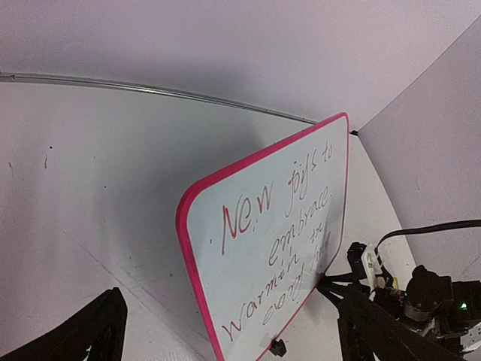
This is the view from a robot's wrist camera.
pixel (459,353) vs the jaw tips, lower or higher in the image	lower
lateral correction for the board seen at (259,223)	right
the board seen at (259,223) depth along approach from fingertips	0.12 m
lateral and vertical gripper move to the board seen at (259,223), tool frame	right by 0.02 m, down by 0.05 m
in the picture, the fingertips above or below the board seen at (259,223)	below
